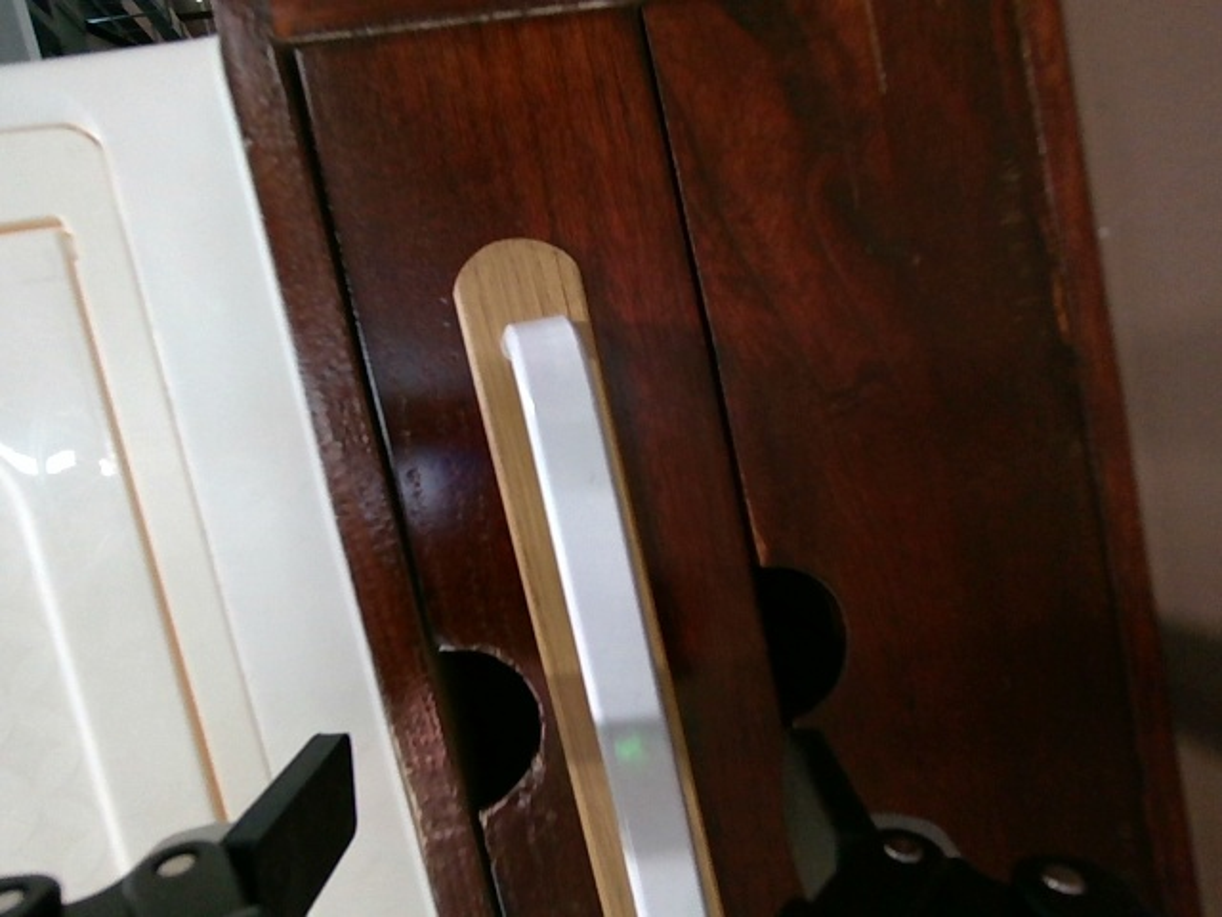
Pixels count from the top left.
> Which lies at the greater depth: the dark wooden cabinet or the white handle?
the dark wooden cabinet
